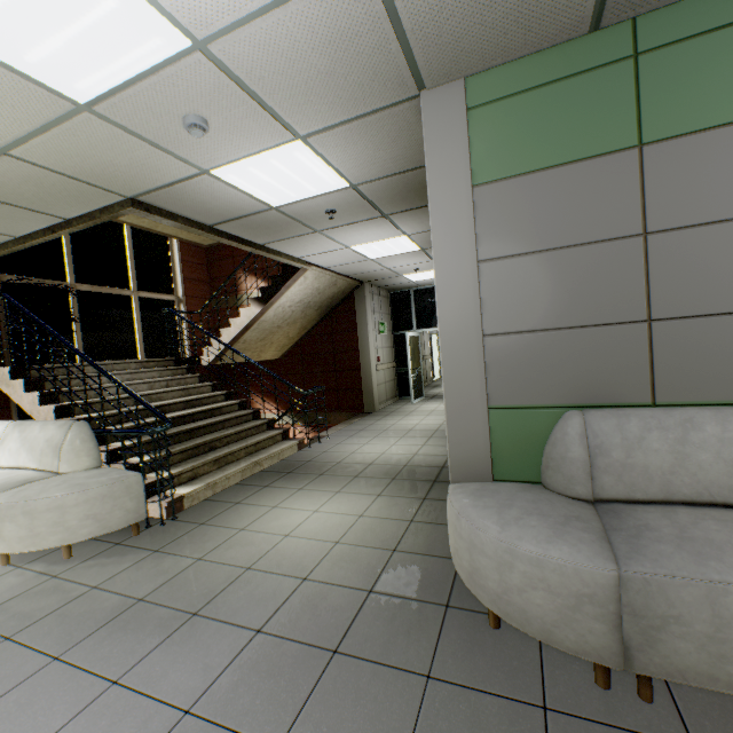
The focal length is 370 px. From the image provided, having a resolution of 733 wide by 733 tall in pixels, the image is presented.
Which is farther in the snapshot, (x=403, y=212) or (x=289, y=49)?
(x=403, y=212)

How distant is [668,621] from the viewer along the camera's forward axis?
1.45 m

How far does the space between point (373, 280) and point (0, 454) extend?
725 centimetres

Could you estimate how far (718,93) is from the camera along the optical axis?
1950 millimetres

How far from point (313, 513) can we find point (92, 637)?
1837 mm

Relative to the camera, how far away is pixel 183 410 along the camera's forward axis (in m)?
5.75

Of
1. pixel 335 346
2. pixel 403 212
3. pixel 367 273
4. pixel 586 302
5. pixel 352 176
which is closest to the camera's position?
pixel 586 302

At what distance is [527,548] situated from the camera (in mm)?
1729

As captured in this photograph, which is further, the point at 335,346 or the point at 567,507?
the point at 335,346

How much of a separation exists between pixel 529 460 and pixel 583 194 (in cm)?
170

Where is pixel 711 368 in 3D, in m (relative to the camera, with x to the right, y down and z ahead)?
(1.92, 0.01, 2.04)

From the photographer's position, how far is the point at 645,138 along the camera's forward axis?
6.83 feet

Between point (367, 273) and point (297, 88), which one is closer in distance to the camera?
point (297, 88)

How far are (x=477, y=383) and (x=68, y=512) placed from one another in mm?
3518

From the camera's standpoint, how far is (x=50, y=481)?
10.8 ft

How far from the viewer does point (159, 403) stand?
540cm

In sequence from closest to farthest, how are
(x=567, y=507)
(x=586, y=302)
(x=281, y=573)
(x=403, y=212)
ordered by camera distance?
(x=567, y=507)
(x=586, y=302)
(x=281, y=573)
(x=403, y=212)

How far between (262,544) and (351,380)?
6.54 meters

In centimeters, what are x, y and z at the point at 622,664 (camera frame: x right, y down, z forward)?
(107, 125, 154)

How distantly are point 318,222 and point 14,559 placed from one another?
464cm

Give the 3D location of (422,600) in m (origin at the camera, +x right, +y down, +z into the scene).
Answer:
(0.34, 1.45, 2.27)

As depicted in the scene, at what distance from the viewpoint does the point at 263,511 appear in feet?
12.5

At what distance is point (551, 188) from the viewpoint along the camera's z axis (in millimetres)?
2275
